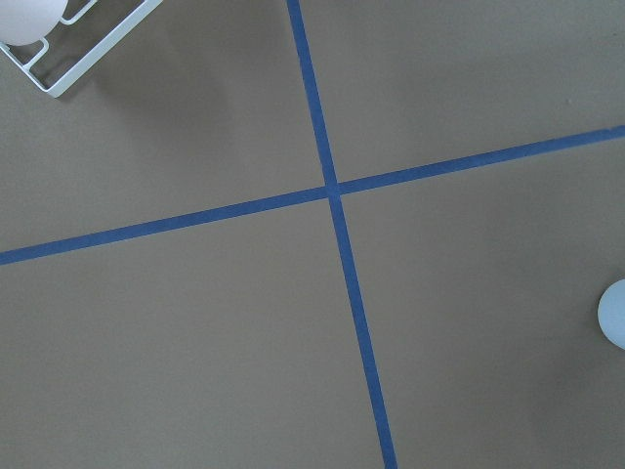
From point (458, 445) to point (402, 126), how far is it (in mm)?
262

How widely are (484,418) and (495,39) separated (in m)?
0.31

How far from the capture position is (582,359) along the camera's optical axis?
14.54 inches

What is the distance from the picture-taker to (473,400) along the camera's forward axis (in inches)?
14.48

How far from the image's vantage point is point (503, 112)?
0.37 metres

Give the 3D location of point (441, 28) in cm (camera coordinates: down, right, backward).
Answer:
(-17.2, 10.6, -37.4)

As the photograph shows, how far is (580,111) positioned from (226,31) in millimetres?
299

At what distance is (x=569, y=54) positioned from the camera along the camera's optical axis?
1.229ft

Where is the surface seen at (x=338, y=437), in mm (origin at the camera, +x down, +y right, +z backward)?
(161, 20, -366)

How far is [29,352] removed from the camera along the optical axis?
36.5cm

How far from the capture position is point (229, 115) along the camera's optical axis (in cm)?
37.0

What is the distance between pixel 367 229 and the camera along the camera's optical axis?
14.55 inches

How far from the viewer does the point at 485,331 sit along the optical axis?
14.53 inches

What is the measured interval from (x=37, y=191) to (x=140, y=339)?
0.15 metres

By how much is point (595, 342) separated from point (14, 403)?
474 mm

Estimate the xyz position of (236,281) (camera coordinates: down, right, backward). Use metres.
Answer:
(0.036, -0.062, -0.367)

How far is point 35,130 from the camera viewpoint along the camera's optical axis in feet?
1.21

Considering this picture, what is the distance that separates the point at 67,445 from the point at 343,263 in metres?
0.27
